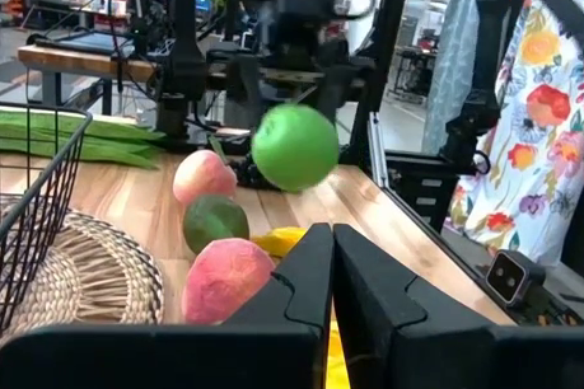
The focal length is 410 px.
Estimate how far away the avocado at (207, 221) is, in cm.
42.3
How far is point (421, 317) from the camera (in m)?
0.06
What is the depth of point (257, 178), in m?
0.67
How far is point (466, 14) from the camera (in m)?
3.05
